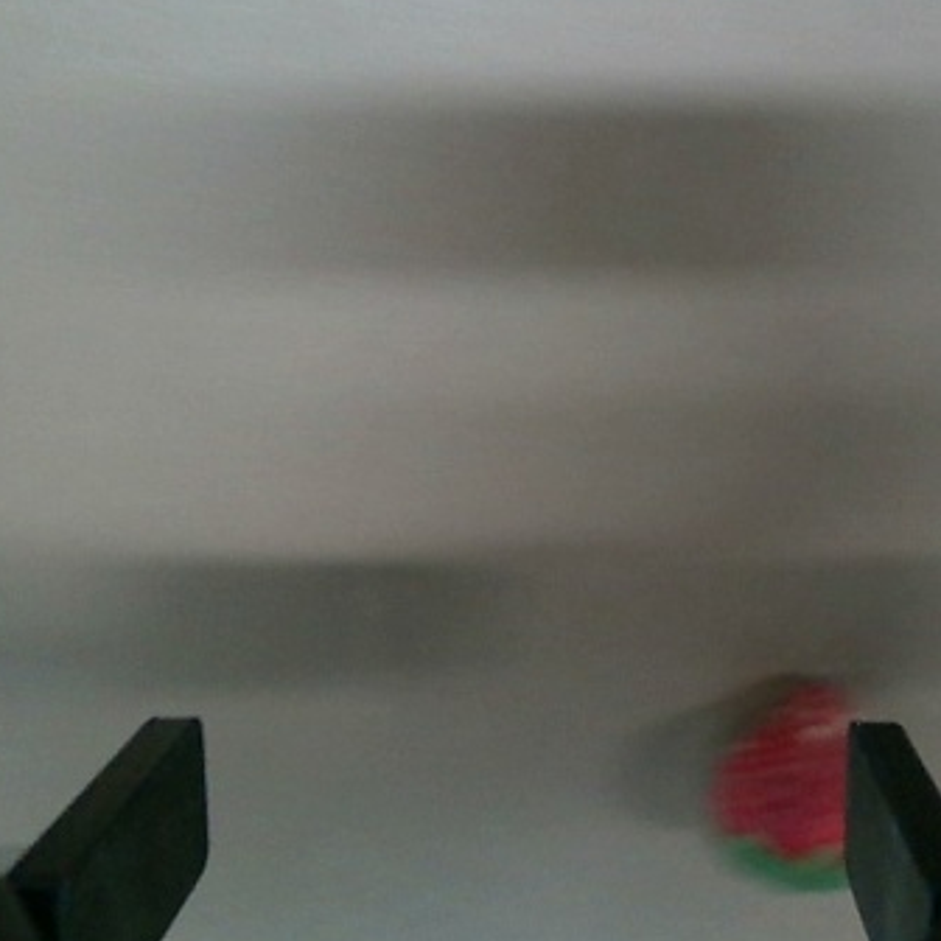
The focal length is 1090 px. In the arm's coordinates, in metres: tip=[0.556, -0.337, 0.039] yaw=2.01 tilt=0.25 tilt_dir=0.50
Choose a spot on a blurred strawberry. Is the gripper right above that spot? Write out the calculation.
Blurred strawberry: pixel (782, 782)
Spot straight below the gripper: (537, 589)
Offset right in the picture: about 0.045 m
Offset up in the picture: about -0.036 m
Picture right, in the arm's axes = (cos(yaw), sin(yaw)) = (cos(2.01), sin(2.01)) = (-0.425, 0.905)
Picture up, in the arm's axes = (-sin(yaw), cos(yaw)) = (-0.905, -0.425)
Move = offset right * picture right + offset up * picture up = 0.045 * (-0.425, 0.905) + (-0.036) * (-0.905, -0.425) = (0.013, 0.056) m
Target = tip + move = (0.556, -0.337) + (0.013, 0.056) = (0.569, -0.281) m
Length of the move = sqrt(0.013^2 + 0.056^2) = 0.057 m
Lined up (within 0.02 m)? 0.057 >= 0.02, so no
